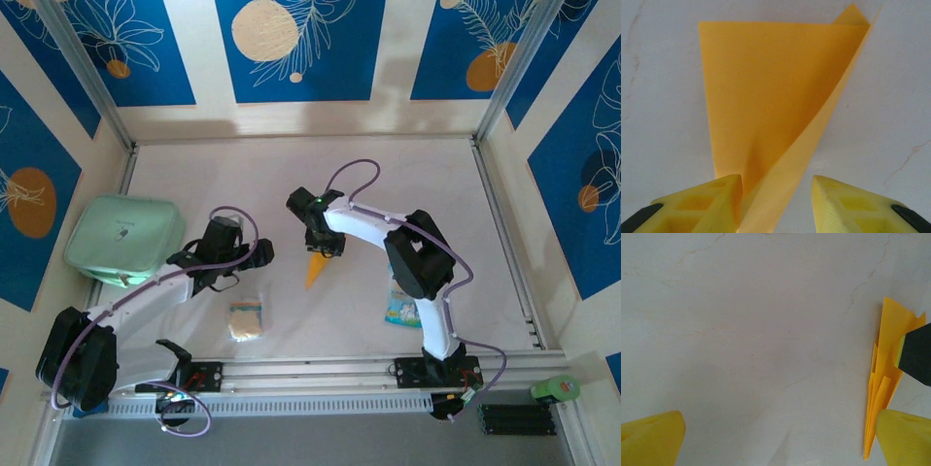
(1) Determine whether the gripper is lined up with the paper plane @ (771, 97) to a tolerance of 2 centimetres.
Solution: no
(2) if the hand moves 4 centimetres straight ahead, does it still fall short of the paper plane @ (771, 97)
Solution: no
